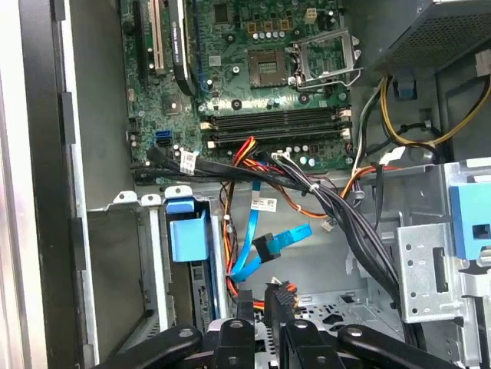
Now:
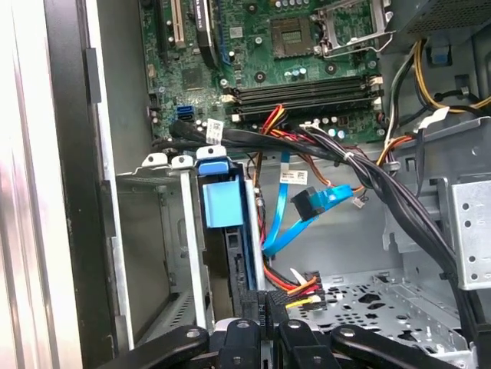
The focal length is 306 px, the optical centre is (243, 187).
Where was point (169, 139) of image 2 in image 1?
[147, 163]
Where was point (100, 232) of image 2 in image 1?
[71, 267]
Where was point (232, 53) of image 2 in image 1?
[210, 81]
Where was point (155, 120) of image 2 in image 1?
[134, 143]
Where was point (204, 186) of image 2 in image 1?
[171, 223]
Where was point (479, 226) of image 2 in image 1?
[420, 265]
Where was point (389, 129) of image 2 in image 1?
[356, 158]
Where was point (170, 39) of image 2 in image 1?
[151, 66]
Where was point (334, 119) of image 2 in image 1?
[305, 148]
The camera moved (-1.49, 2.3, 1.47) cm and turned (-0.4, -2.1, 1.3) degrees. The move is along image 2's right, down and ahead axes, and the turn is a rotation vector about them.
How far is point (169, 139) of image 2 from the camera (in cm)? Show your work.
Match in image 1: (147, 163)
Lens distortion: small
Without the rotation = (147, 163) rotated by (0.4, 2.1, -1.3) degrees = (159, 163)
Disparity in y = 163 - 139 = 24 px
Pixels from centre = 163 - 187 = -24 px
Depth = (focal length × move down - pixels from centre × move ahead) / disparity = (306 × 2.3 - (-24) × 1.47) / 24 = (703.8 - (-35.28)) / 24 = 739.08 / 24 = 30.8 cm
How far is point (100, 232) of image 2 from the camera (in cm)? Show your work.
Match in image 1: (71, 267)
Lens distortion: small
Without the rotation = (71, 267) rotated by (0.4, 2.1, -1.3) degrees = (88, 267)
Disparity in y = 267 - 232 = 35 px
Pixels from centre = 267 - 187 = 80 px
Depth = (focal length × move down - pixels from centre × move ahead) / disparity = (306 × 2.3 - 80 × 1.47) / 35 = (703.8 - 117.6) / 35 = 586.2 / 35 = 16.7 cm
